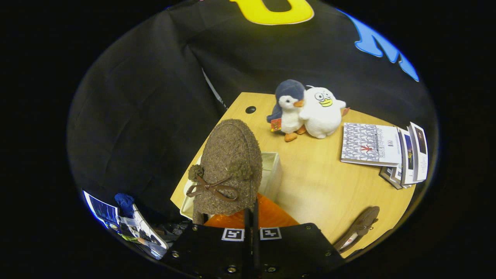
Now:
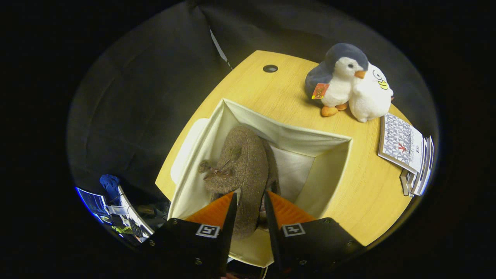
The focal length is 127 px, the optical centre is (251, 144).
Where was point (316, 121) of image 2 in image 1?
[281, 146]
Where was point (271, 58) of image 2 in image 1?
[251, 100]
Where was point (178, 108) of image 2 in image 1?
[185, 145]
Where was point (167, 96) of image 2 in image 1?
[176, 134]
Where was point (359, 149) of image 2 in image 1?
[320, 161]
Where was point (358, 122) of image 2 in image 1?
[317, 139]
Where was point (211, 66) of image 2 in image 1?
[209, 108]
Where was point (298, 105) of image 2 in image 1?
[269, 137]
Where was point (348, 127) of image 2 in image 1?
[308, 145]
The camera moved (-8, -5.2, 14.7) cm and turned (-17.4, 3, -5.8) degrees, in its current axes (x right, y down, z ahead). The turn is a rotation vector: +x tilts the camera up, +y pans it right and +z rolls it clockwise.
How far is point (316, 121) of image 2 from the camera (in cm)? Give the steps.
In image 1: (281, 146)
Lens distortion: too large to triangulate
Depth ~ 30.8 cm
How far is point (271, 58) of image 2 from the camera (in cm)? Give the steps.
In image 1: (251, 100)
Lens distortion: too large to triangulate
Depth ~ 41.9 cm
